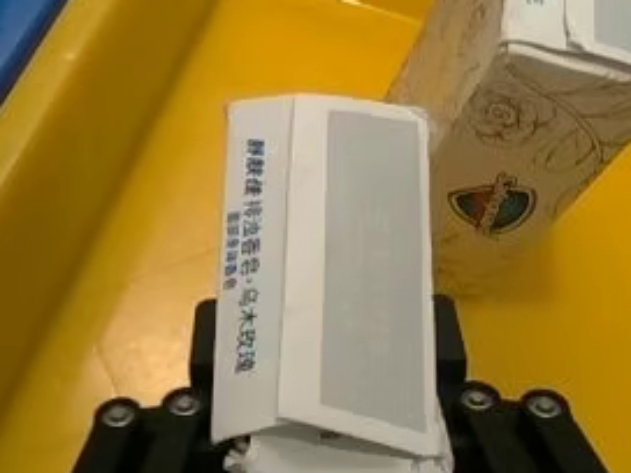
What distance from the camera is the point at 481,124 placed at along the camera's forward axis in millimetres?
168

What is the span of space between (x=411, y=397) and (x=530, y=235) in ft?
0.261

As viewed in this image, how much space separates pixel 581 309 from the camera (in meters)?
0.254

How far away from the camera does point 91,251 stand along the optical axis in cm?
23.9

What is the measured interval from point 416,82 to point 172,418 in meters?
0.106

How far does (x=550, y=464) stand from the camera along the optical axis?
142 millimetres

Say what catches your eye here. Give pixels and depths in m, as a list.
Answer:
- box (325, 242): 0.141 m
- yellow tray (140, 91): 0.241 m

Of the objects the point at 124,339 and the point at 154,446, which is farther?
the point at 124,339

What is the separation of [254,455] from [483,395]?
42 millimetres

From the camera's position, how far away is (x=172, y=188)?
0.254 m

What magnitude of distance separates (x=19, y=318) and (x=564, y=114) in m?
0.126

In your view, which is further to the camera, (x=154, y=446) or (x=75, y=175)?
(x=75, y=175)

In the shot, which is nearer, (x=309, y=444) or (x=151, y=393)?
(x=309, y=444)

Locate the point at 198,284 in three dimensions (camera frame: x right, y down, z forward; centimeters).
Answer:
(-3.1, 1.3, 24.1)

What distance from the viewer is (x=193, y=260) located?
0.800 feet

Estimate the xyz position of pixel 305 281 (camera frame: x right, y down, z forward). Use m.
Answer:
(-0.002, 0.007, 0.138)

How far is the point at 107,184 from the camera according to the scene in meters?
0.240

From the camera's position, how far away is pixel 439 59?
19.3 cm
